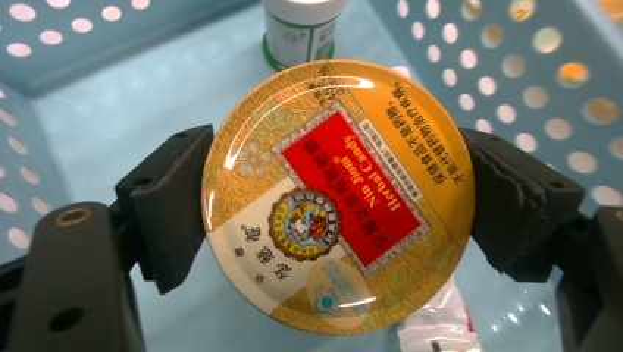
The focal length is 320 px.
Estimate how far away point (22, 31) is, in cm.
14.2
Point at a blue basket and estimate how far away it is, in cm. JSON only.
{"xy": [529, 66], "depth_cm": 12.1}
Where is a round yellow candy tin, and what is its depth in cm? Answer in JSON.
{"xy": [337, 194], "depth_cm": 7.3}
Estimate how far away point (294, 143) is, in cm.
7.2
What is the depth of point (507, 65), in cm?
12.8
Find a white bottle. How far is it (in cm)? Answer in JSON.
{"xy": [303, 31], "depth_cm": 14.0}
